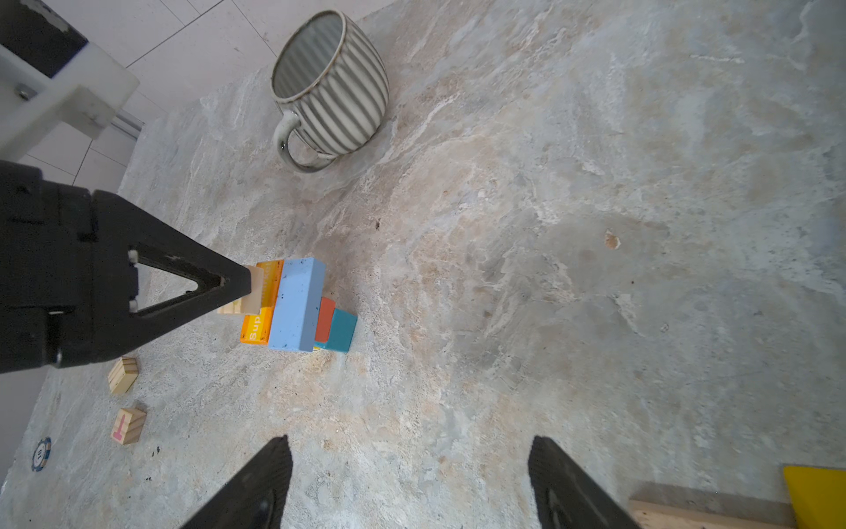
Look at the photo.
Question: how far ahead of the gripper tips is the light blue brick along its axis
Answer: About 4.5 inches

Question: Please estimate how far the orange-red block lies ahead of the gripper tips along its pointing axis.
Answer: About 4.9 inches

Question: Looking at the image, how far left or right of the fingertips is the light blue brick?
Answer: 2.8 inches left

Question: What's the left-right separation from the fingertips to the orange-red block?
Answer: 2.3 inches left

